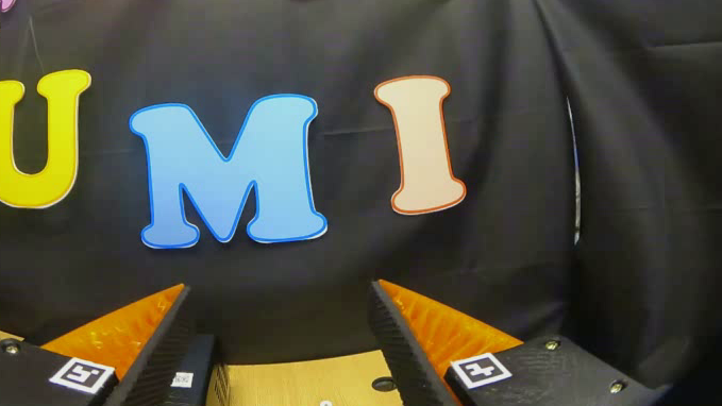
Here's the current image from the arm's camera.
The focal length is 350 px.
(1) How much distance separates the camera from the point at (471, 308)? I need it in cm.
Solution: 75.1 centimetres
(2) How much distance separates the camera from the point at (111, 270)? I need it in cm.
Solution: 49.9 centimetres
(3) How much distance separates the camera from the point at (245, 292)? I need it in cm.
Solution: 59.0 centimetres
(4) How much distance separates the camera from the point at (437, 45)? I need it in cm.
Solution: 64.0 centimetres
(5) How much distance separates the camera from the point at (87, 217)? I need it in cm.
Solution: 46.6 centimetres
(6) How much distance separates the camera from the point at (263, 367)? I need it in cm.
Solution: 63.0 centimetres
